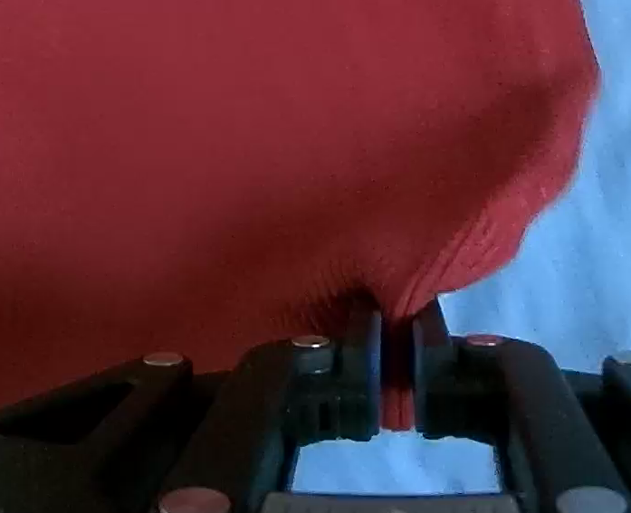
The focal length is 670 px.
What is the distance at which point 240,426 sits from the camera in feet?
0.253

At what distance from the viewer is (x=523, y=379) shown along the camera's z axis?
0.278 ft

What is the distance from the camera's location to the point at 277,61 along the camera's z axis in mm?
229

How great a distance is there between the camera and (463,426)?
94 mm

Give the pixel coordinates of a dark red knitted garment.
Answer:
(218,28)

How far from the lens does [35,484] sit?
0.208ft

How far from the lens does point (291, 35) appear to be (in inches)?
9.06

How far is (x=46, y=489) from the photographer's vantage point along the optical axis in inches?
2.48
